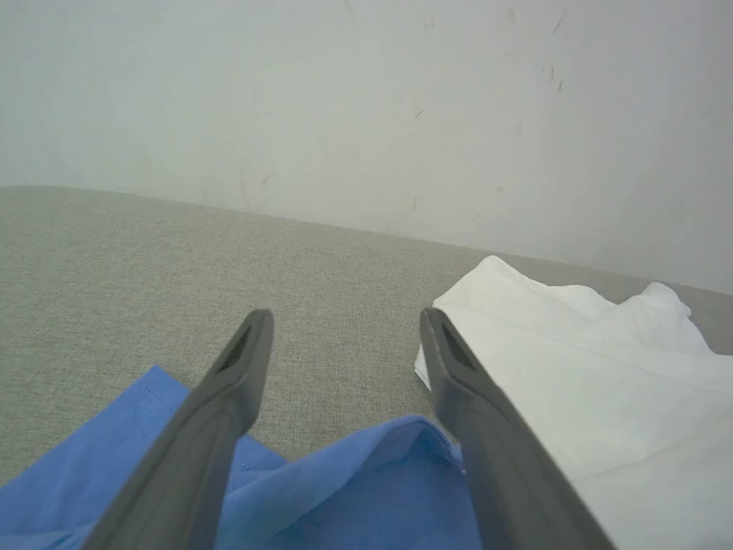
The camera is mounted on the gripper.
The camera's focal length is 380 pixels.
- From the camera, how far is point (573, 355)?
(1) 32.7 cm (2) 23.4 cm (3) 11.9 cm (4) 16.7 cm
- (2)
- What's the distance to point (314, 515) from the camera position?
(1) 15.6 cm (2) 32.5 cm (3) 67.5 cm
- (1)
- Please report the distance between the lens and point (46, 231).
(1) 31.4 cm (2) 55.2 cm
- (1)
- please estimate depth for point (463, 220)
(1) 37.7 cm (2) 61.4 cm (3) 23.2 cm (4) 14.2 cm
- (2)
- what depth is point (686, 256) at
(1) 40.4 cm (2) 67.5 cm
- (2)
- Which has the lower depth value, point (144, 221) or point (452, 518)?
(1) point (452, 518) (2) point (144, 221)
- (1)
